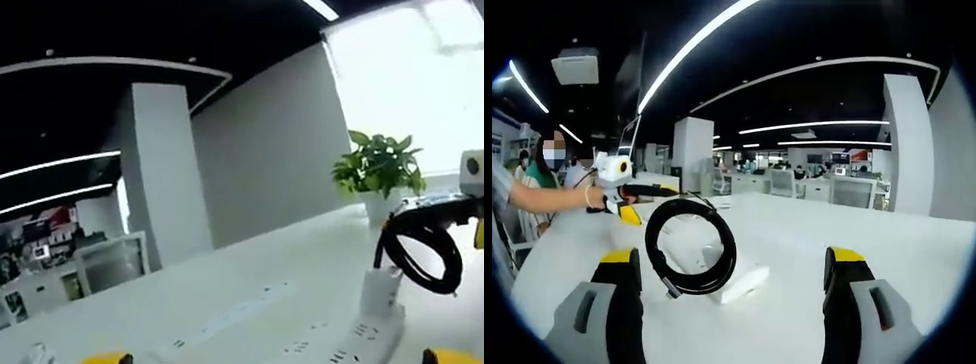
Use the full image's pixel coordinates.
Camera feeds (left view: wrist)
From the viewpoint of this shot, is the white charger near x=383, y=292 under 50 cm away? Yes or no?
Yes.

